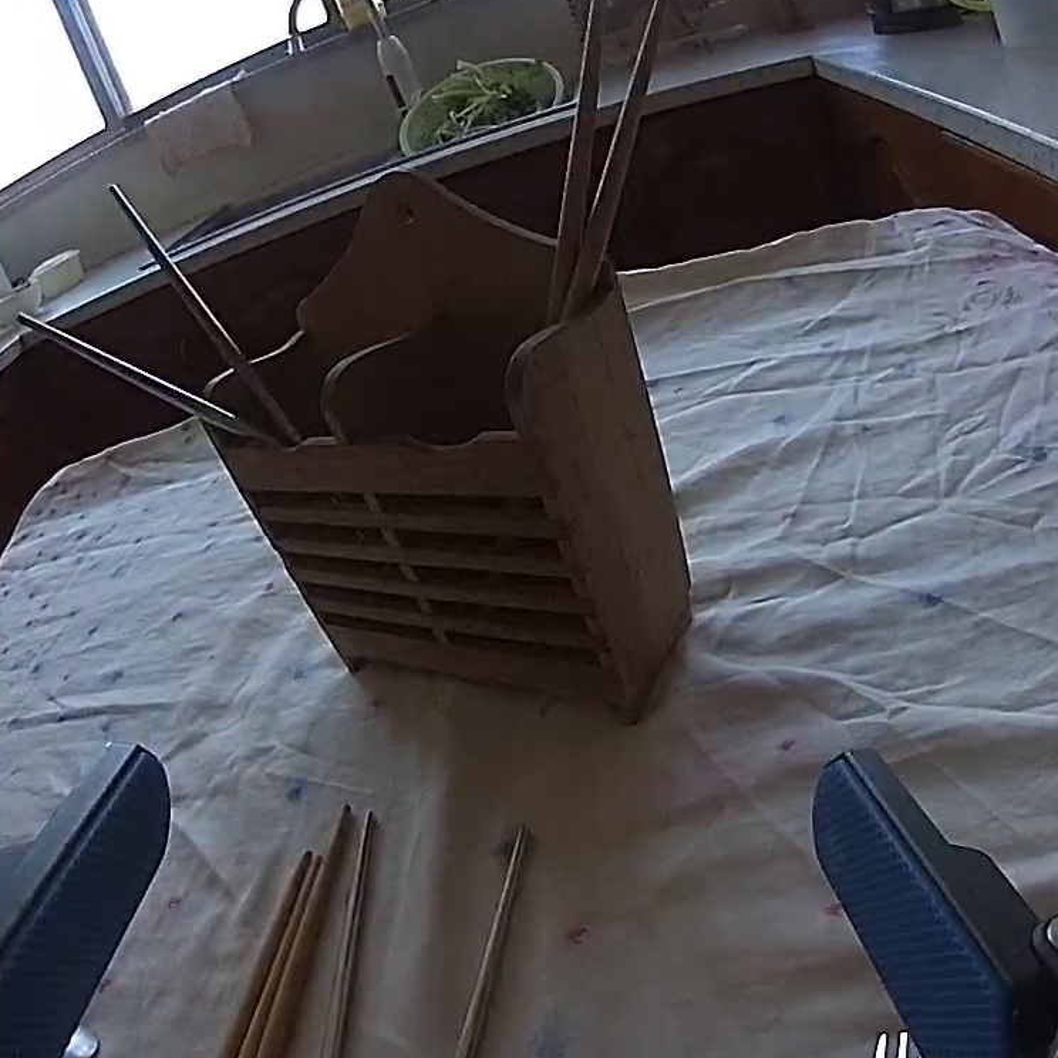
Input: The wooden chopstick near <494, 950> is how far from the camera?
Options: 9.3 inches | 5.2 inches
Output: 9.3 inches
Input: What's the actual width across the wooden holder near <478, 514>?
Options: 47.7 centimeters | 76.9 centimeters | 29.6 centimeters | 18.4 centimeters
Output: 18.4 centimeters
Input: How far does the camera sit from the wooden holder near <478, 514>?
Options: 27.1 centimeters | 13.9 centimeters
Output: 27.1 centimeters
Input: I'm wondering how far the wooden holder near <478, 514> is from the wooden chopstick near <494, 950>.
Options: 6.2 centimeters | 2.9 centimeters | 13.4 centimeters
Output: 13.4 centimeters
